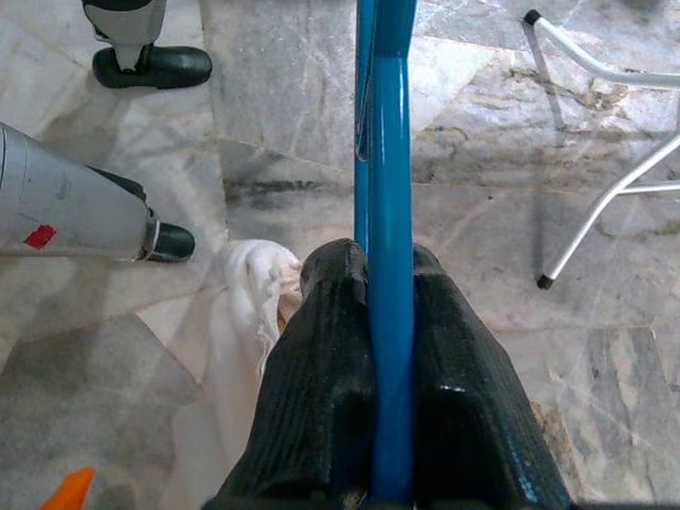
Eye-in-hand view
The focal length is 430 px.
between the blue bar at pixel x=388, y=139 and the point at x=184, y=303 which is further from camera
point at x=184, y=303

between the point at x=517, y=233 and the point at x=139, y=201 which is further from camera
point at x=517, y=233

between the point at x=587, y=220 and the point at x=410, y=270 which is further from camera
point at x=587, y=220

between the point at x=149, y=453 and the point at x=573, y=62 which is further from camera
point at x=573, y=62

